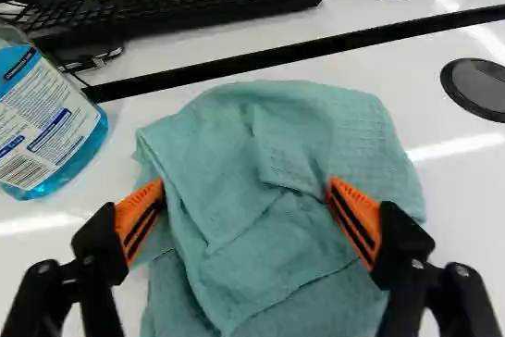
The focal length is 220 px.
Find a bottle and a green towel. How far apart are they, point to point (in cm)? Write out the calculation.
Bottle: at (18, 131), depth ≈ 16.4 cm
Green towel: at (245, 160), depth ≈ 18.5 cm
Difference across the image ≈ 17.4 cm
Depth difference = 18.5 - 16.4 = 2.1 cm
Total distance = √(difference across the image² + depth difference²) = √(17.4² + 2.1²) = 17.5 cm
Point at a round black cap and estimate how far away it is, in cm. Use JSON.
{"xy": [481, 86], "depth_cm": 22.4}
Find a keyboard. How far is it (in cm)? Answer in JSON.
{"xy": [121, 15], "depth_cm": 30.7}
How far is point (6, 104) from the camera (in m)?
0.153
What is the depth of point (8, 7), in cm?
41.1
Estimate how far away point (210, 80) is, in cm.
27.6
